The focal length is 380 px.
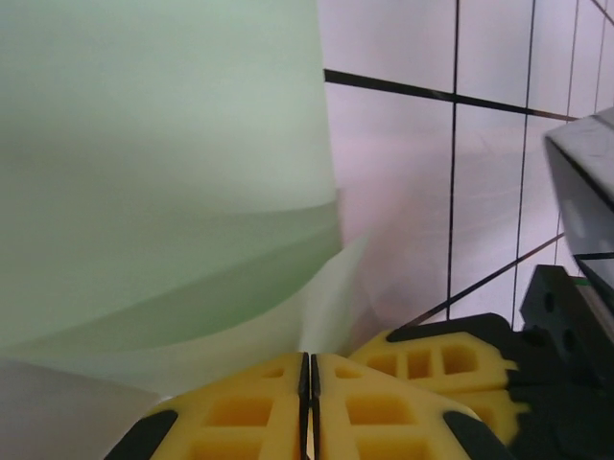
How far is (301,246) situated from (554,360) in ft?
0.257

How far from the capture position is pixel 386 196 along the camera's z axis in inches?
5.75

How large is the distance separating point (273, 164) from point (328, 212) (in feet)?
0.089

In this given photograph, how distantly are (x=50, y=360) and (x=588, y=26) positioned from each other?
42.9cm

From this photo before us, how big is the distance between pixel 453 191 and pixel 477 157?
30 mm

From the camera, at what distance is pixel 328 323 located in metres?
0.131

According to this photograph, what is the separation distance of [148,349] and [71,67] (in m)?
0.062

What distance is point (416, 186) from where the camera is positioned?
0.160 metres

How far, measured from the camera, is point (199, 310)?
96 millimetres

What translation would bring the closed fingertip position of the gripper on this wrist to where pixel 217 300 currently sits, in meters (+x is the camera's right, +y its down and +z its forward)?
(-0.024, -0.016, 0.006)

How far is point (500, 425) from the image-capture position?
0.092m

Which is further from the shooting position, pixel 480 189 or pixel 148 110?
pixel 480 189

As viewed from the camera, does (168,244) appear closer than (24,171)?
No

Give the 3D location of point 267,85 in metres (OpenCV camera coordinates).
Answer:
(-0.010, -0.040, 0.103)

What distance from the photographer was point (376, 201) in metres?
0.142

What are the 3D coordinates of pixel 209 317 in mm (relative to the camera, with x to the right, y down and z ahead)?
(-25, 22, 98)

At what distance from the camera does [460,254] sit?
0.197m

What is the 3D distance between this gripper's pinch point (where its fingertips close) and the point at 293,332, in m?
0.027

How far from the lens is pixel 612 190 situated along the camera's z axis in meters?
0.065

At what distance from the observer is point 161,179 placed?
0.086 m

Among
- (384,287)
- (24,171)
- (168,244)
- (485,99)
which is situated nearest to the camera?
(24,171)

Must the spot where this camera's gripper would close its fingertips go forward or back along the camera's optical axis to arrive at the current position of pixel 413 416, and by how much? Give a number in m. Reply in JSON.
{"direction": "back", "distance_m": 0.030}

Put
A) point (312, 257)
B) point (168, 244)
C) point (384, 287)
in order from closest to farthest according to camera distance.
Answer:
point (168, 244)
point (312, 257)
point (384, 287)

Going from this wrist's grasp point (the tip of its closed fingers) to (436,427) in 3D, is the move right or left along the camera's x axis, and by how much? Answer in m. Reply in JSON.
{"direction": "right", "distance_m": 0.019}

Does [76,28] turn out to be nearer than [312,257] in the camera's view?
Yes

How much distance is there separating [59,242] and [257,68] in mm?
64

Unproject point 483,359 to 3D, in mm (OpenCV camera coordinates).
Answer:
(51, 37, 108)
